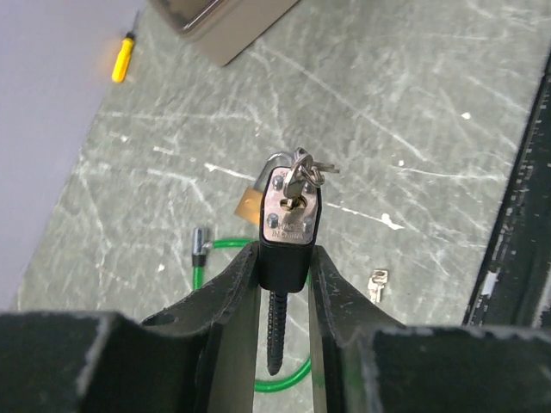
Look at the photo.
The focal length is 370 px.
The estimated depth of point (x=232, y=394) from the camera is 8.6 centimeters.
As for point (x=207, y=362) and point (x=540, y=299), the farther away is point (x=540, y=299).
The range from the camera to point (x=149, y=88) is 69.7 centimeters.
